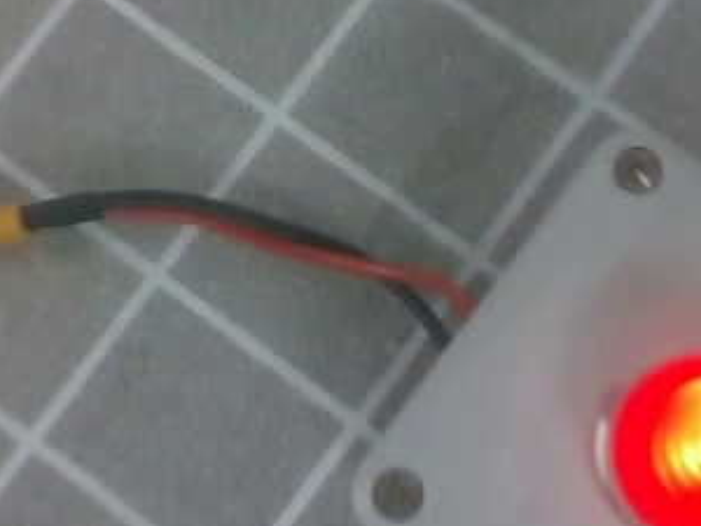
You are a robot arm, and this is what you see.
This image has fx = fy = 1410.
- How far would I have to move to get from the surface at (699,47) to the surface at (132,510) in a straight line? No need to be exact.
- ~0.14 m
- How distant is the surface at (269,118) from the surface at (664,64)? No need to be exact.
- ~0.08 m
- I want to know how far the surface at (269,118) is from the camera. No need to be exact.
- ~0.29 m
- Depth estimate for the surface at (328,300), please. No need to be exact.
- ~0.28 m
